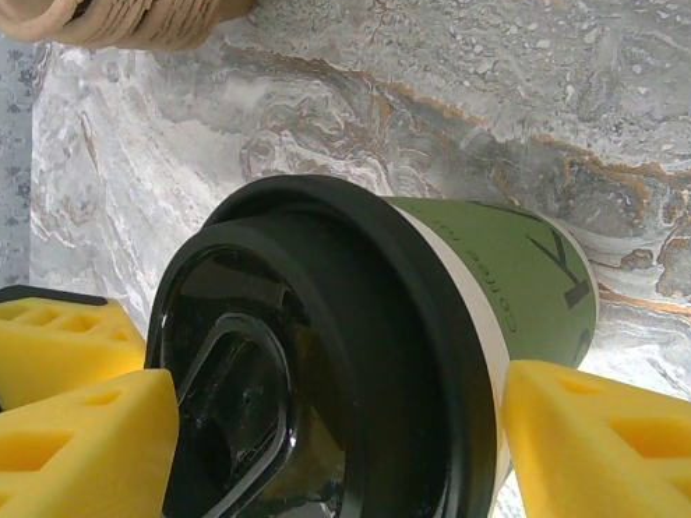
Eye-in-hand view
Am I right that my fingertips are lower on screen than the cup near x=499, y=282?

Yes.

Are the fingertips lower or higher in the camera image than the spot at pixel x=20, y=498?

The fingertips are higher in the camera image.

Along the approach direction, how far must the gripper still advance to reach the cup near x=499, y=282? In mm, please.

Approximately 31 mm.

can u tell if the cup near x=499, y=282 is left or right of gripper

Should be right.

